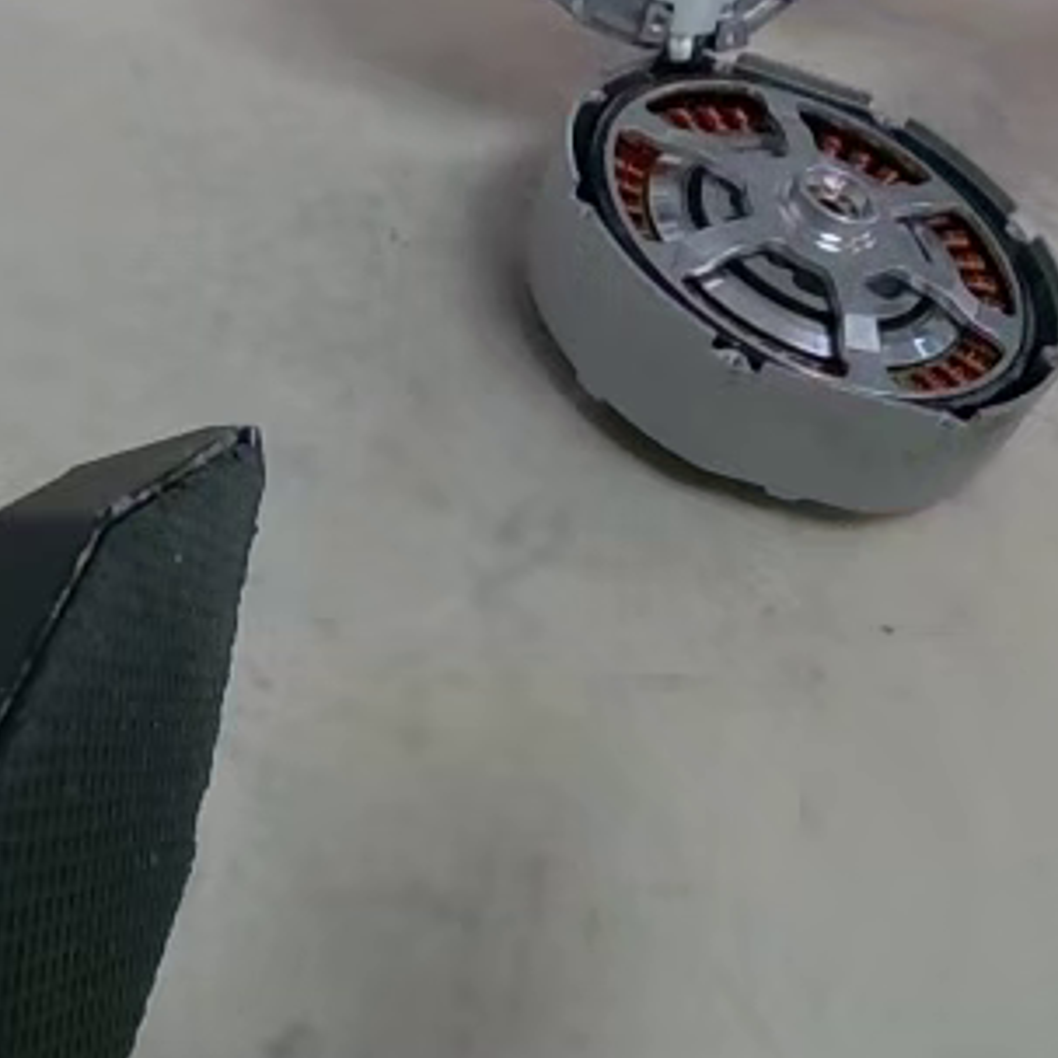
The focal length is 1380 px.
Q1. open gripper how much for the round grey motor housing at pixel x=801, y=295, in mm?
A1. ~84 millimeters.

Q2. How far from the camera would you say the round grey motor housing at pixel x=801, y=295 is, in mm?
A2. ~220 millimeters.

